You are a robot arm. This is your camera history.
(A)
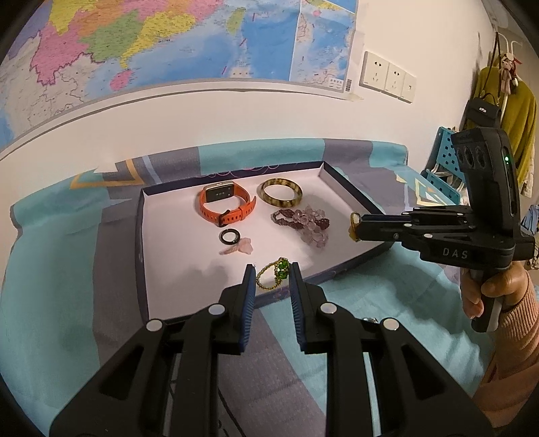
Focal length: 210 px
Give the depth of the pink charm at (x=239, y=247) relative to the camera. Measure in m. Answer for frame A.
Approx. 0.220 meters

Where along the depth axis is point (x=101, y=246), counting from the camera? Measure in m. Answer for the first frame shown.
Approx. 0.189 meters

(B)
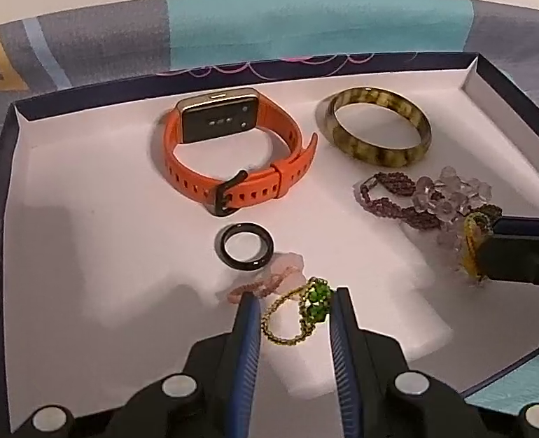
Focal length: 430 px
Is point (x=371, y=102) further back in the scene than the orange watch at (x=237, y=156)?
Yes

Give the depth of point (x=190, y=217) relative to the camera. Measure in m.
Approx. 0.186 meters

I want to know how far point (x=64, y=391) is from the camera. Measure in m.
Approx. 0.131 meters

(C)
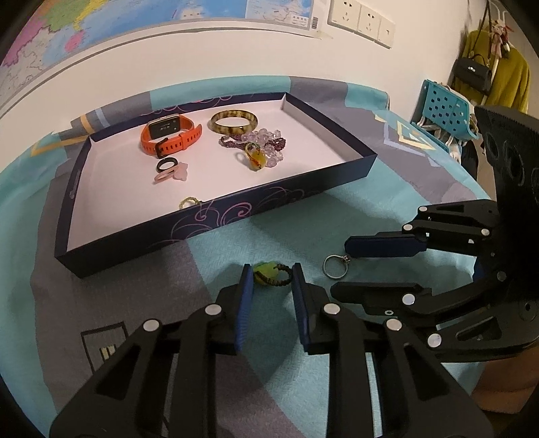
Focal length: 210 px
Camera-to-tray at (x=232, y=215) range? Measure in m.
Approx. 0.146 meters

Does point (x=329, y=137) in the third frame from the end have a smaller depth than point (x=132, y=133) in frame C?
No

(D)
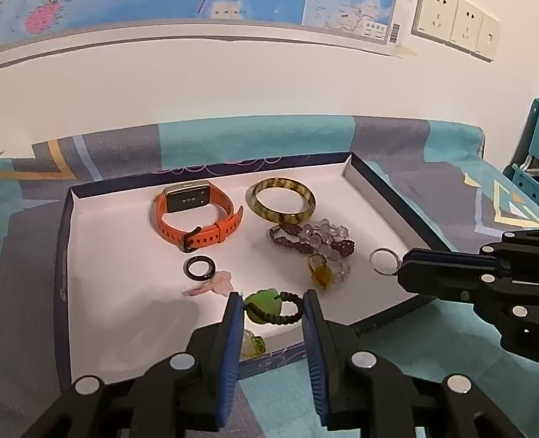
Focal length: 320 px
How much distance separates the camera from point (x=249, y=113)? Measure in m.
Approx. 0.358 meters

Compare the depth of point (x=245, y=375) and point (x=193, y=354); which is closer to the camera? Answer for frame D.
Point (x=193, y=354)

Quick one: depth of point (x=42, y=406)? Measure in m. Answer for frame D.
Approx. 0.128 meters

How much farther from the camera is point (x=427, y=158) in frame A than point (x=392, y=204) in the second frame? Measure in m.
0.505 meters

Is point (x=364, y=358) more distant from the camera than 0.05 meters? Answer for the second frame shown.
Yes

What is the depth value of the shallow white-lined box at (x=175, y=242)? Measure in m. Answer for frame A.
Approx. 0.215 meters

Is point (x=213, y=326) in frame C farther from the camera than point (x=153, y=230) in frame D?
No

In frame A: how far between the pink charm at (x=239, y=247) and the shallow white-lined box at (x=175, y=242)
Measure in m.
Approx. 0.074 meters

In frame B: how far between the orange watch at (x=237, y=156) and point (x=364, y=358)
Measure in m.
Approx. 0.142 meters

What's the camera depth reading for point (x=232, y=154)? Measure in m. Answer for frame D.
Approx. 0.357 meters

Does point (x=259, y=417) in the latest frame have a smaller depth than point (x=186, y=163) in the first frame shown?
Yes

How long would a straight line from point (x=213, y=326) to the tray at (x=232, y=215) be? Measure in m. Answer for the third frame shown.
Approx. 0.087 meters

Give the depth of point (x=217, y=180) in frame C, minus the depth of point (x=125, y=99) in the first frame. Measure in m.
-0.032 meters

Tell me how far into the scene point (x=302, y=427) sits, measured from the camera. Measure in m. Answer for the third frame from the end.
Approx. 0.134 meters

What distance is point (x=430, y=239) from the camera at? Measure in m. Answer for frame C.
Approx. 0.113 meters

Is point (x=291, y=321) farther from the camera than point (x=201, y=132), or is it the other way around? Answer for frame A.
Point (x=201, y=132)

